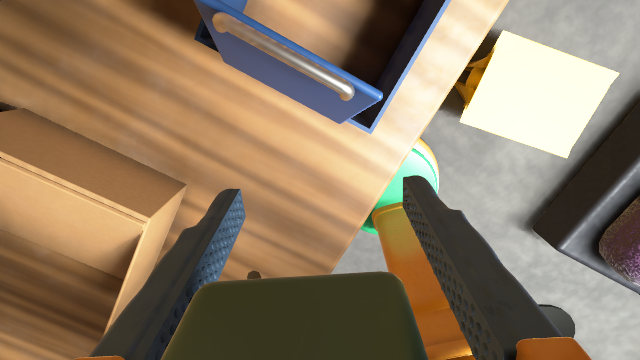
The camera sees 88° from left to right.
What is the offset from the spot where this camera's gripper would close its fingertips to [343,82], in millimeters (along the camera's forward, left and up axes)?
(15, -12, 63)

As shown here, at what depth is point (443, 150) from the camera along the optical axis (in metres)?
1.313

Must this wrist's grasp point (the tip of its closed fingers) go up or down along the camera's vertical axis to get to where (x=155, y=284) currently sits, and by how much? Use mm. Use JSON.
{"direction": "down", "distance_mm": 23}

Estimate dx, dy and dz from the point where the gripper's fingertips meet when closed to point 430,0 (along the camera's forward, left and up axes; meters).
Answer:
(0.162, -0.109, 0.188)

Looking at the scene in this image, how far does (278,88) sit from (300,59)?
0.367 ft

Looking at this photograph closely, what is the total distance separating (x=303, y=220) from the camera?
463mm

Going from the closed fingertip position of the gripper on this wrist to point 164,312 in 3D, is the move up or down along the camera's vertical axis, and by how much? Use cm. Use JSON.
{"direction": "down", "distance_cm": 2.7}

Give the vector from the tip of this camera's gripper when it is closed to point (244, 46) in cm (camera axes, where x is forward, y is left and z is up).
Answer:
(5.0, 5.1, 9.7)

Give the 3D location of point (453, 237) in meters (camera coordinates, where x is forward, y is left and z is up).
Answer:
(0.110, -0.044, -0.019)

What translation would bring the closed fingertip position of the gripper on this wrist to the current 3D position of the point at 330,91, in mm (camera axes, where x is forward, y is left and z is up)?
(54, -6, 68)

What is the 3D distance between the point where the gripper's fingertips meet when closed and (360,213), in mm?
296

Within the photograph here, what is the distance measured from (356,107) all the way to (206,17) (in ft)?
0.357

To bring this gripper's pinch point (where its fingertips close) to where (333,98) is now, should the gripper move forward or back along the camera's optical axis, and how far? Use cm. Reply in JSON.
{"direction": "forward", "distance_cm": 6.7}

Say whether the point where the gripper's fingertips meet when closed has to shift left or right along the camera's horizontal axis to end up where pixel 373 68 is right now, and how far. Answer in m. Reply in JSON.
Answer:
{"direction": "right", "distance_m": 0.062}

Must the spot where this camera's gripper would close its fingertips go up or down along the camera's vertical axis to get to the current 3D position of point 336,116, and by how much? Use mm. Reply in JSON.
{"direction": "up", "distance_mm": 63}

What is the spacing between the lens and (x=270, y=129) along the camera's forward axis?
0.418m

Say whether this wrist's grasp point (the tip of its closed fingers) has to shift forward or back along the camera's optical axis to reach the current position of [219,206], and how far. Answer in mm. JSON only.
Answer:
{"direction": "back", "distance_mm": 21}

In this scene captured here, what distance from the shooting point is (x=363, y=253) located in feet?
4.889

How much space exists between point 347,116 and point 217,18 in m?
0.124

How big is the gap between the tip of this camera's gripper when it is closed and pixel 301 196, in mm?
283
